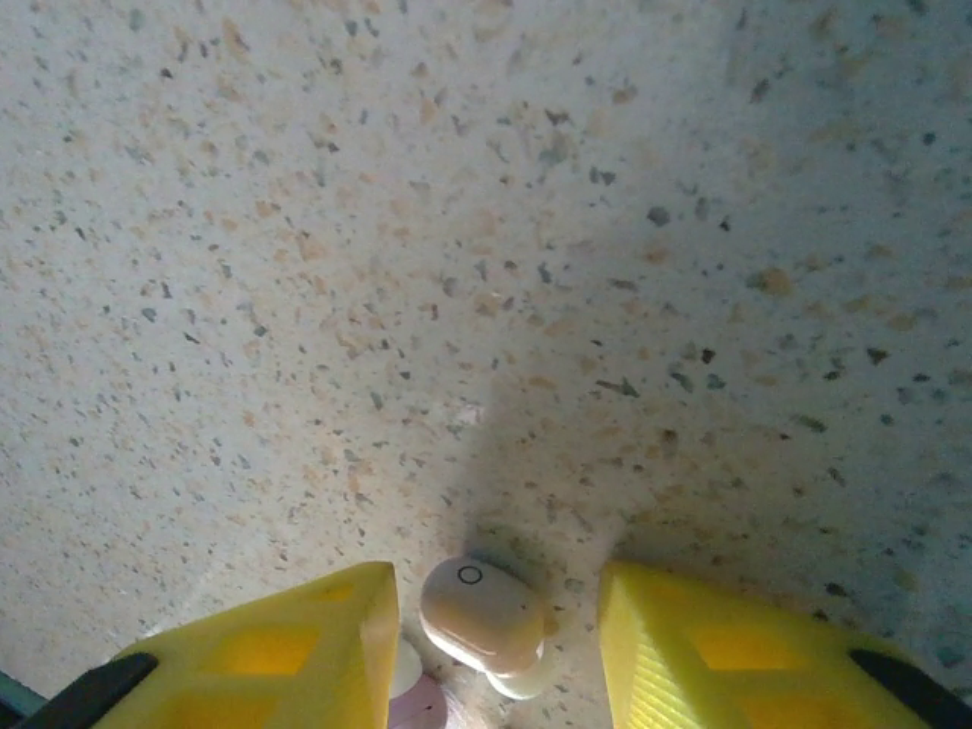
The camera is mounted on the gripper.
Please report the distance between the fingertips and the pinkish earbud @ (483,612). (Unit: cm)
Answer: 0.4 cm
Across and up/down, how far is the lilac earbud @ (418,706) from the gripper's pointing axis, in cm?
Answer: 1.6 cm left and 4.5 cm down
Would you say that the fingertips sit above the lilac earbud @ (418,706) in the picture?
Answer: yes
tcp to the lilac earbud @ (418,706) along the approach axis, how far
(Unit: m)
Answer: 0.011 m
